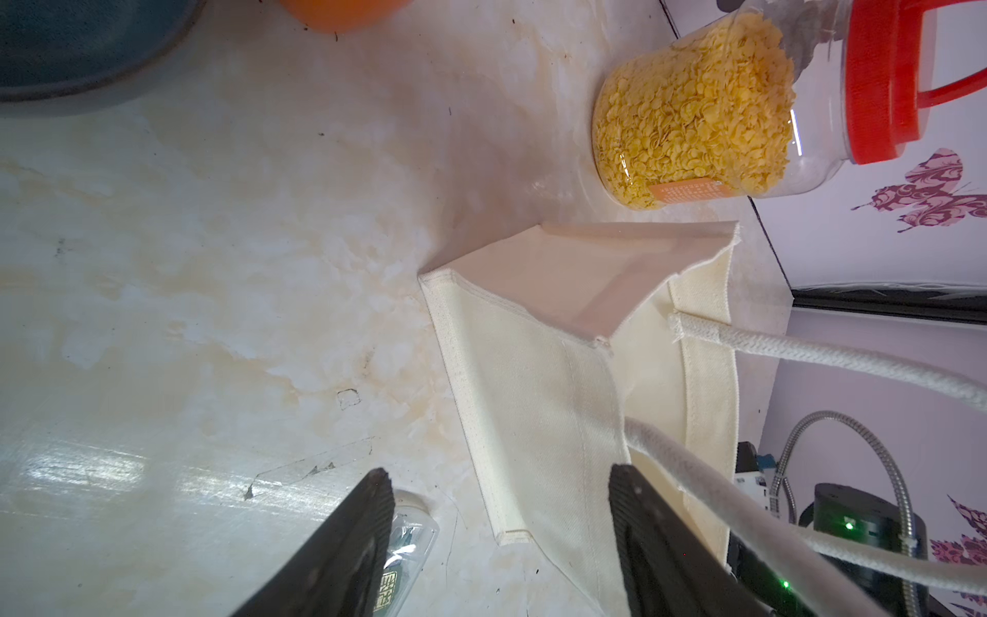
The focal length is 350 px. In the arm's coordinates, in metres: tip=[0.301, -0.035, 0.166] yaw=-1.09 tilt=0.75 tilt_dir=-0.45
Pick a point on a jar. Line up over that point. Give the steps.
Jar: pixel (789, 91)
Going straight down, the gripper lands at: (351, 372)
Offset right in the picture ≈ 0.239 m
Offset up in the picture ≈ 0.171 m
Picture right, in the arm's axes = (cos(yaw), sin(yaw)) = (cos(-1.09), sin(-1.09)) = (0.462, -0.887)
Picture up, in the arm's axes = (-sin(yaw), cos(yaw)) = (0.887, 0.462)
Move = offset right × picture right + offset up × picture up = 0.239 × (0.462, -0.887) + 0.171 × (0.887, 0.462) = (0.262, -0.133) m
Goal = tip + move = (0.301, -0.035) + (0.262, -0.133) = (0.563, -0.168) m
Distance to move = √(0.262² + (-0.133)²) = 0.294 m
Lined up already (within 0.02 m)? 0.294 ≥ 0.02, so no
